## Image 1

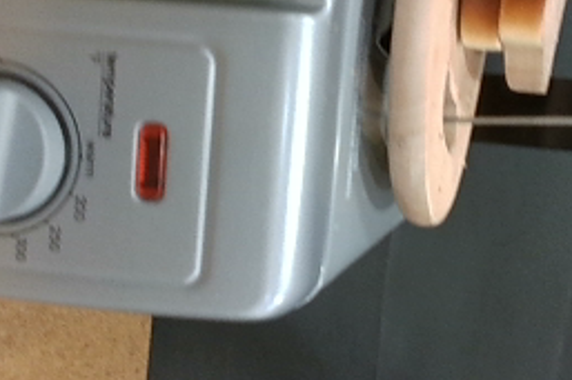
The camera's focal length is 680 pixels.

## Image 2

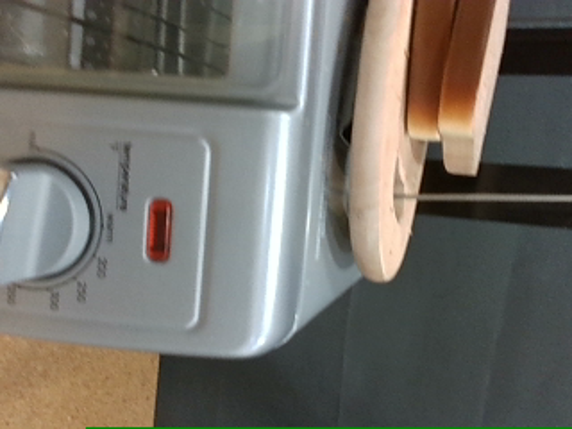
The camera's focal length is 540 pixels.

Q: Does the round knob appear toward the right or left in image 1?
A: Left
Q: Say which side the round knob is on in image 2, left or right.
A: Left
